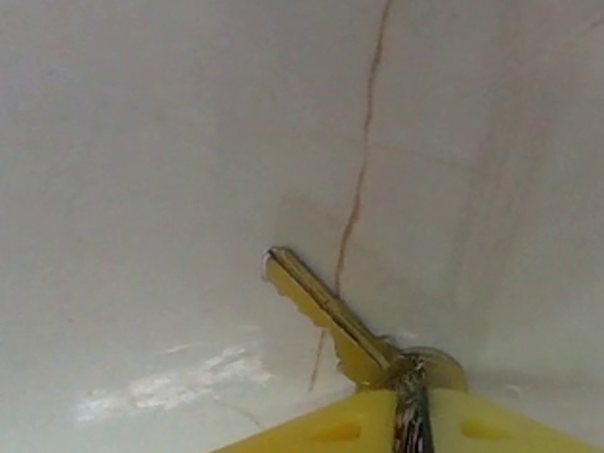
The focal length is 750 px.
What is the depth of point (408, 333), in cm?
9.8
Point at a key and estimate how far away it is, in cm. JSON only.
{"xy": [327, 316], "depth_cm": 9.7}
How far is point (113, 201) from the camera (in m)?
0.092
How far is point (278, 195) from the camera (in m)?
0.092
